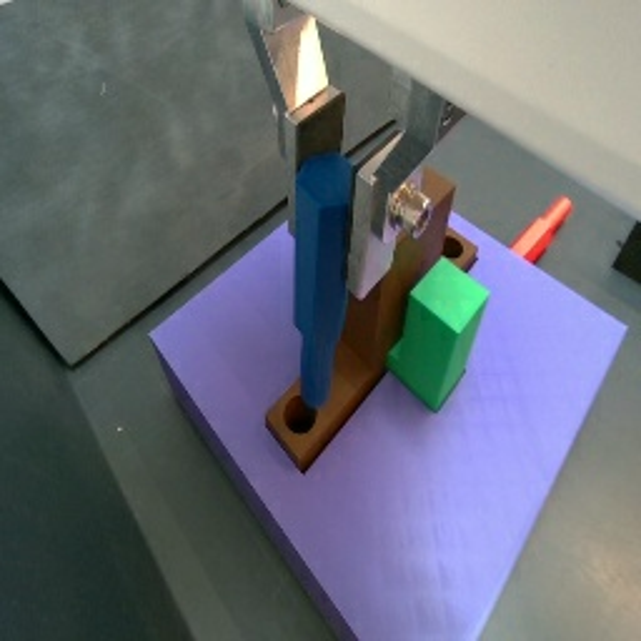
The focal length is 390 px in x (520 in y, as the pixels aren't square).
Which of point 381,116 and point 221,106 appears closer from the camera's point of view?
point 221,106

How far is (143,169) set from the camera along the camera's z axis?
34.8 centimetres

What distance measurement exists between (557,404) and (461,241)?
107mm

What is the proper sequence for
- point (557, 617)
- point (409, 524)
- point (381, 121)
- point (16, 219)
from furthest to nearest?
point (381, 121) > point (16, 219) > point (557, 617) > point (409, 524)

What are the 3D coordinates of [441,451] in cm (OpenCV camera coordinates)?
(7.2, 5.4, 21.9)

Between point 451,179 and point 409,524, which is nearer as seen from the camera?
point 409,524

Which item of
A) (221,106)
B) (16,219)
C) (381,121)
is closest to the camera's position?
(16,219)

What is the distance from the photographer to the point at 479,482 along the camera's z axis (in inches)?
8.24

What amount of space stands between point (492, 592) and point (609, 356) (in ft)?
0.48

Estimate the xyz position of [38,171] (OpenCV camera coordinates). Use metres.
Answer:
(-0.218, -0.091, 0.309)

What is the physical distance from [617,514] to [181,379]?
0.944 ft

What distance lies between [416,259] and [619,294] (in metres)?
0.25

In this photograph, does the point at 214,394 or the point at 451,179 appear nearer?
the point at 214,394

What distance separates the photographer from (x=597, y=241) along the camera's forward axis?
380 millimetres

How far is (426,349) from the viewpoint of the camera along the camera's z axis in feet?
0.70

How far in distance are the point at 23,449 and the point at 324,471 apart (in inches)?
6.34

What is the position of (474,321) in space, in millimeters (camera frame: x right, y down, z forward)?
(84, -1, 204)

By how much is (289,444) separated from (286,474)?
13mm

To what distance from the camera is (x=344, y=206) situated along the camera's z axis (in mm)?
127

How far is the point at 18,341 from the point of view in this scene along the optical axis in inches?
11.09

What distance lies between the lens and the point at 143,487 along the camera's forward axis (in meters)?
0.27

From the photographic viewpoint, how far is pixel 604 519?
9.80 inches

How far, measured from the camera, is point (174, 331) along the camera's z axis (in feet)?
0.88
